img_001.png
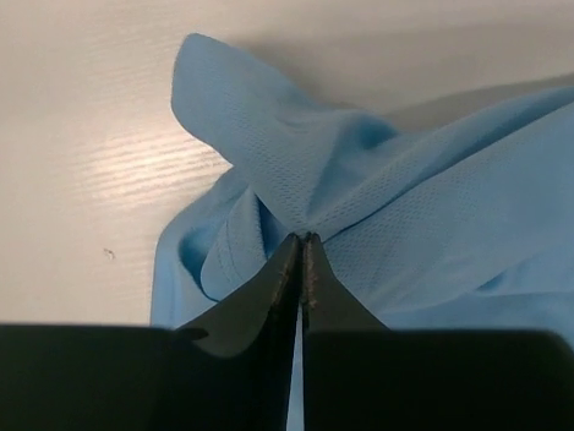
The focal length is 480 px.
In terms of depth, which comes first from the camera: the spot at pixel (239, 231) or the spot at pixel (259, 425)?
spot at pixel (259, 425)
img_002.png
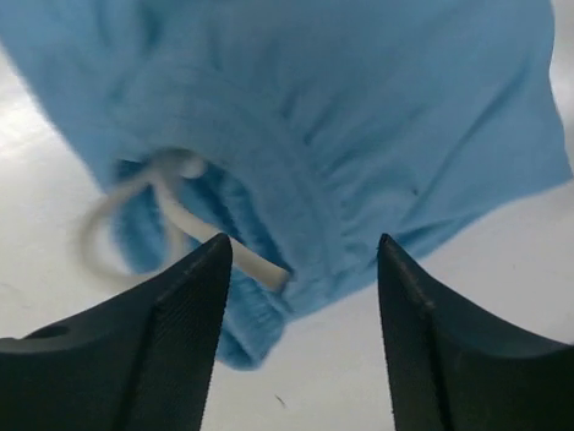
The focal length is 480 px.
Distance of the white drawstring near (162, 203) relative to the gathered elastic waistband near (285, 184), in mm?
64
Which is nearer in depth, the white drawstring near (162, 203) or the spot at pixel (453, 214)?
white drawstring near (162, 203)
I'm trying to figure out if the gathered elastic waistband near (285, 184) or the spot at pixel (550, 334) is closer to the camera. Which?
gathered elastic waistband near (285, 184)
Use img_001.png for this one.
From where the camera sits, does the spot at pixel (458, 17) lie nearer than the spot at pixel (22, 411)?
No
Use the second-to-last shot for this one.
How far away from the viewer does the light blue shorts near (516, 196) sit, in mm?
233
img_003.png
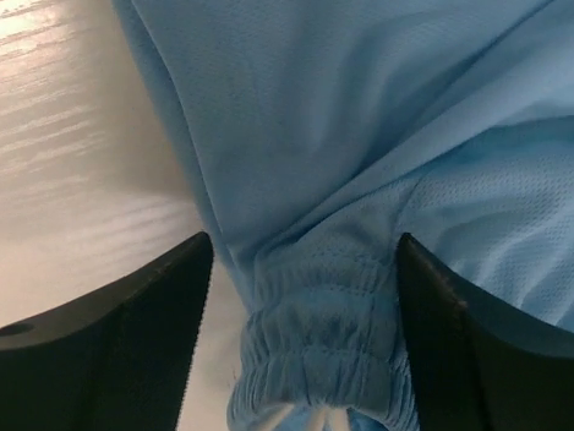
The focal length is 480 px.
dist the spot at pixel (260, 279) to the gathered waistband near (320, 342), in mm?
30
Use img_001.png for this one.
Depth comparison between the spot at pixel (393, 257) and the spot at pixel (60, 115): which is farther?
spot at pixel (60, 115)
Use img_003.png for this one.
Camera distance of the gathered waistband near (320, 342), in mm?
136
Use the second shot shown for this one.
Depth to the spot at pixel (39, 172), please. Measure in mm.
258
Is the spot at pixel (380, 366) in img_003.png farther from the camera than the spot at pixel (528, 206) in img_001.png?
No
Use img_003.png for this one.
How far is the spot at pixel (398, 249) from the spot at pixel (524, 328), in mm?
67
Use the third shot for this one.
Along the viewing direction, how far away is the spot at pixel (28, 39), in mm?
130
